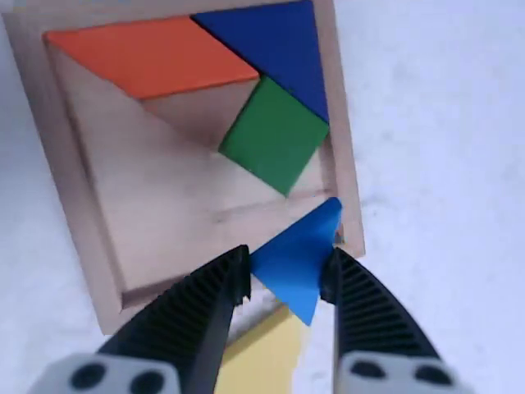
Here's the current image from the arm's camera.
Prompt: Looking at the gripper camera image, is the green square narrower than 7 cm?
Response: yes

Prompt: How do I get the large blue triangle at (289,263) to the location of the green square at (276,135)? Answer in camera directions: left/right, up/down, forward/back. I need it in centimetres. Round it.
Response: 0 left, 5 up and 3 forward

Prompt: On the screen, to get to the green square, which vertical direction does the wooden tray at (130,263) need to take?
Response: up

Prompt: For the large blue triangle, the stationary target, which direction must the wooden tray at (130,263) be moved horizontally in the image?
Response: right

